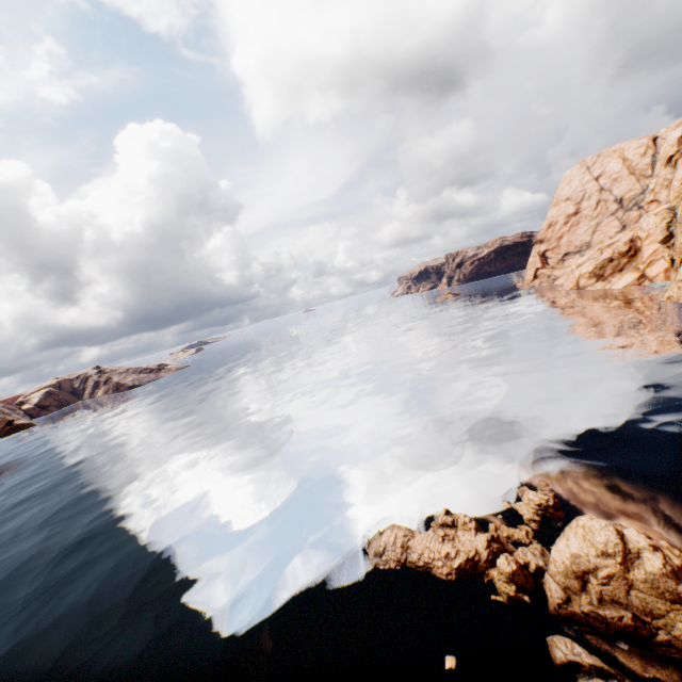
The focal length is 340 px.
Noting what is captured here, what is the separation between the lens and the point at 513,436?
2292 centimetres

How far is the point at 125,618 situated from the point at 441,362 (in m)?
37.8

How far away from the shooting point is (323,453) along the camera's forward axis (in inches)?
1116

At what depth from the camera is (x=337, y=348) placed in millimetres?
78000

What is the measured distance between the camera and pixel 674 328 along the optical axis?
1313 inches

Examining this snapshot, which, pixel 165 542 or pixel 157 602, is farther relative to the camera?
pixel 165 542

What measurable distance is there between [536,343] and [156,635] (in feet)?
141

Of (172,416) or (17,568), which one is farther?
(172,416)

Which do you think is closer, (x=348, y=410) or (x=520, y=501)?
(x=520, y=501)

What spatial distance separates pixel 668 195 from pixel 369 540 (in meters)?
79.2

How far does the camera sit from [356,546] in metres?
17.2

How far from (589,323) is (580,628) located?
41366 millimetres

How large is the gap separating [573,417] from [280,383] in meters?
44.9

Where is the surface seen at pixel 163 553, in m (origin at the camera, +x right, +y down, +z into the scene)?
(-10.95, 13.12, 21.05)

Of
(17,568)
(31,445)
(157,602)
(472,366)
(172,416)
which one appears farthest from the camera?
(31,445)

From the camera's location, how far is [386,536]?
16484 mm

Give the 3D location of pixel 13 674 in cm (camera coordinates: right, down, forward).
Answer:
(-1486, 1511, 1547)

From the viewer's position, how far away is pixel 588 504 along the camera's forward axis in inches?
618

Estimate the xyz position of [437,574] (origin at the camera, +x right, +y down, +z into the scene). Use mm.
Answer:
(4039, 9796, 14281)

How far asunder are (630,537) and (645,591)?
1436mm

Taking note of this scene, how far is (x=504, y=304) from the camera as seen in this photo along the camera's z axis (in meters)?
73.7

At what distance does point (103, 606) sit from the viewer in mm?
18000

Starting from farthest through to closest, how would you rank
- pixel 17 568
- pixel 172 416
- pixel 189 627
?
pixel 172 416, pixel 17 568, pixel 189 627
